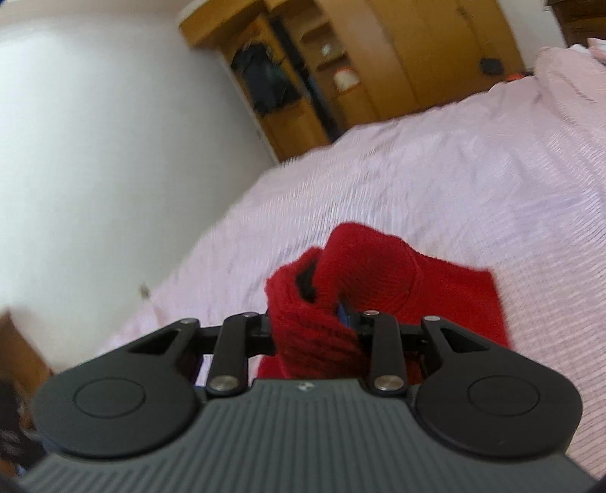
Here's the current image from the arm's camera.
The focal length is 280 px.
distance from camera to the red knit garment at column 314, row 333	100 millimetres
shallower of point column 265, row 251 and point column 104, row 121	Point column 265, row 251
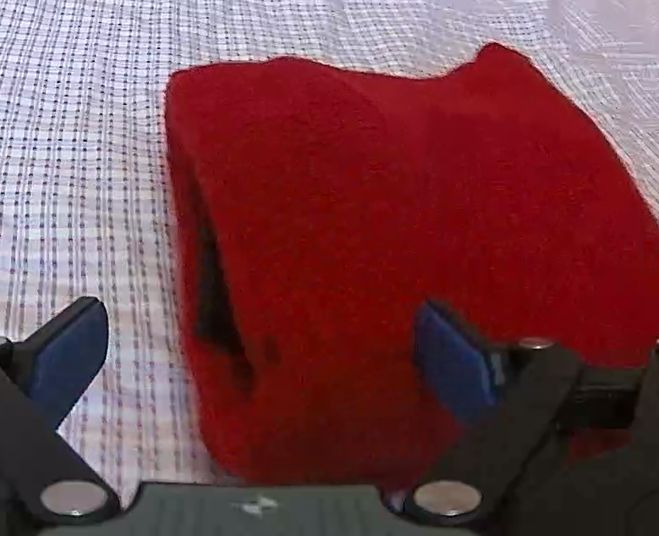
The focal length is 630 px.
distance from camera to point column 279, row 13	424 millimetres
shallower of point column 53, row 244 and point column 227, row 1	Point column 53, row 244
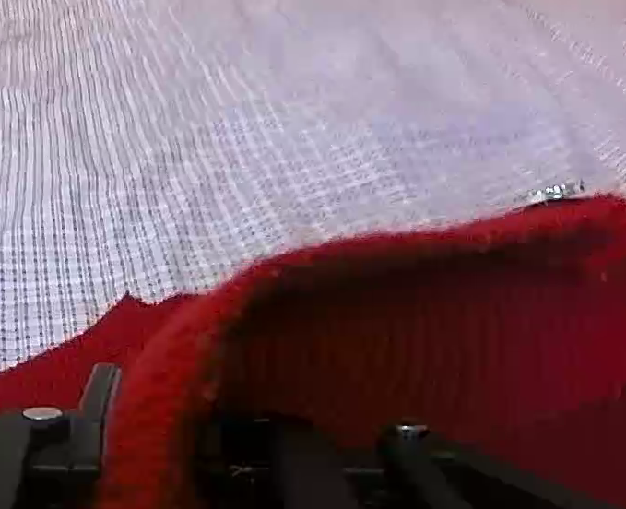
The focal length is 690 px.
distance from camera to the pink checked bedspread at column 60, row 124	524 millimetres
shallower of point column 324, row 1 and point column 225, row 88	Point column 225, row 88
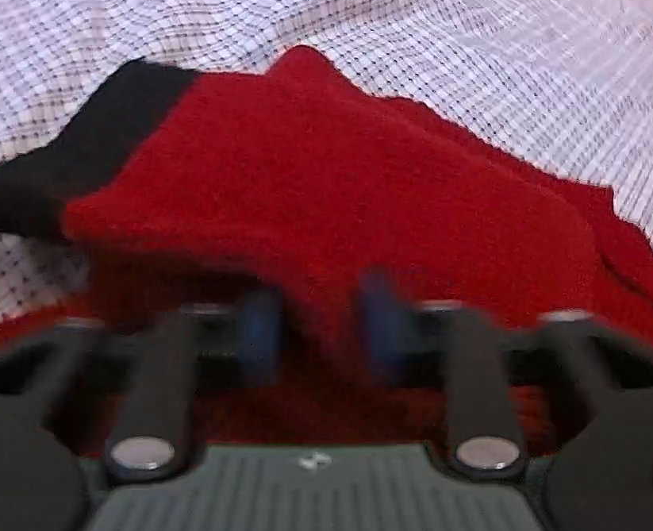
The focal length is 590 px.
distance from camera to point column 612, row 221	283 millimetres
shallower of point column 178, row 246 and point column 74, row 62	Point column 178, row 246
